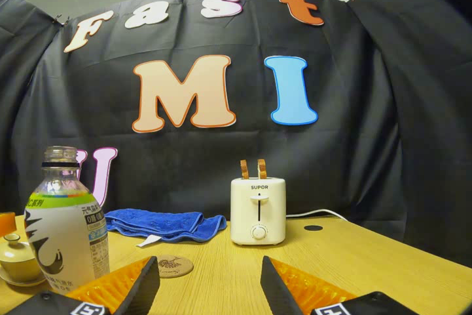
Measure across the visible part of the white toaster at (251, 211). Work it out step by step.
Physical size ≈ 12.4 cm
Edges: (230, 211), (285, 211)
Apparent size = 285 - 230 = 55 px
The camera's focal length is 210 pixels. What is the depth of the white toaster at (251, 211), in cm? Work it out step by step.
Depth = focal length * physical size / apparent size = 210 * 12.4 / 55 = 47.3 cm
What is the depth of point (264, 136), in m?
0.706
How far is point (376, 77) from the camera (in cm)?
58.7
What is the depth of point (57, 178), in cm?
11.8
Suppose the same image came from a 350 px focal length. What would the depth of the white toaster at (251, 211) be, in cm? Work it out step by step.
Depth = focal length * physical size / apparent size = 350 * 12.4 / 55 = 78.9 cm
